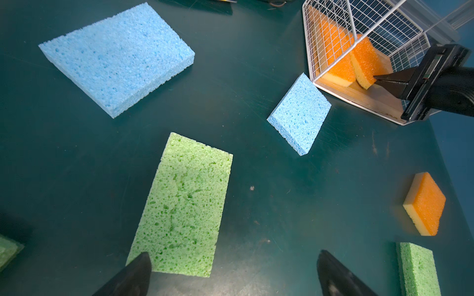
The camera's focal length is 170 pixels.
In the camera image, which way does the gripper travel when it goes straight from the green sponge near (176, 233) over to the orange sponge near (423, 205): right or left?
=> Right
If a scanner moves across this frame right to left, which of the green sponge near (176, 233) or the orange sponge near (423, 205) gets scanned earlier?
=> The orange sponge
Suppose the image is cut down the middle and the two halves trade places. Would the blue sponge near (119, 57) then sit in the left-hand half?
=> No
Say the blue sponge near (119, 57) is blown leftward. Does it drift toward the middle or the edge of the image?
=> The edge
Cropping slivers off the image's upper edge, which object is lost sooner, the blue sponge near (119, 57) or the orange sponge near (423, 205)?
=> The blue sponge
